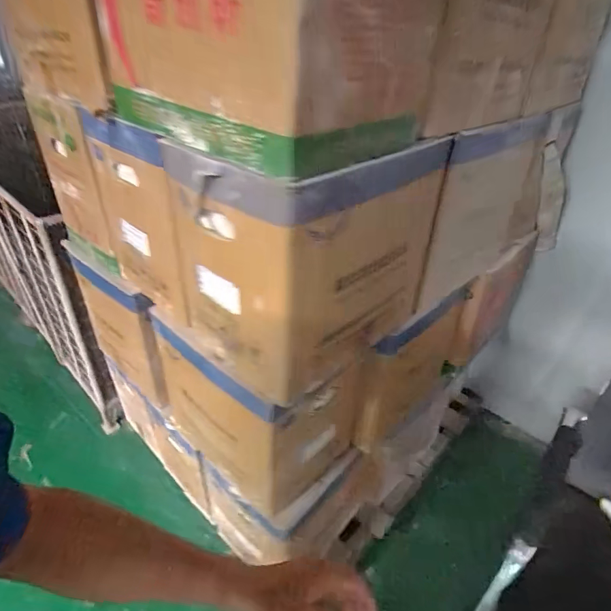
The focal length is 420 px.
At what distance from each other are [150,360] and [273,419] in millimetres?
502

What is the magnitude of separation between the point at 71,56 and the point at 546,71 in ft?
3.266

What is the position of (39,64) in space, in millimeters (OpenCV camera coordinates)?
(-544, -494, 856)

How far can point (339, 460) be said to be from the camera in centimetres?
103.9

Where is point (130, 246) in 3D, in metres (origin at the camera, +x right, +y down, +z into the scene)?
(-0.375, -0.126, 0.893)

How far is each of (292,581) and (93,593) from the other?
19.1 cm

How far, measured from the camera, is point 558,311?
1489 millimetres

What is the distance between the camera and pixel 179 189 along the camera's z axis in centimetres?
64.1

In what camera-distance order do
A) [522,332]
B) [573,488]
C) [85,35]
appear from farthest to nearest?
[522,332], [573,488], [85,35]

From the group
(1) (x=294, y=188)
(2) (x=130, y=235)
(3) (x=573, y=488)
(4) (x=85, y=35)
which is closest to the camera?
(1) (x=294, y=188)

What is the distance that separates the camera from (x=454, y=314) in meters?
1.121

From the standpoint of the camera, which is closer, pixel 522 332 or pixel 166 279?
pixel 166 279

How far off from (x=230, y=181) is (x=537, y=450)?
3.653ft

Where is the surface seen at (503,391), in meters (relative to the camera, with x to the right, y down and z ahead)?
(0.793, 0.344, 1.671)

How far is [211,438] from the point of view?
0.954 metres

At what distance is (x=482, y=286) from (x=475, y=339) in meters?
0.210

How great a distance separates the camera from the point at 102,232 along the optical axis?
964 millimetres

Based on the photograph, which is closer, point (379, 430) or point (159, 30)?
point (159, 30)

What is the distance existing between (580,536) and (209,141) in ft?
4.150

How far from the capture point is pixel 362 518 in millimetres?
1322

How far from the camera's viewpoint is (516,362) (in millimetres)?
1615

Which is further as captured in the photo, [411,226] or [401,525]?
[401,525]

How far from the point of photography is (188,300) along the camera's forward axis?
2.589 ft
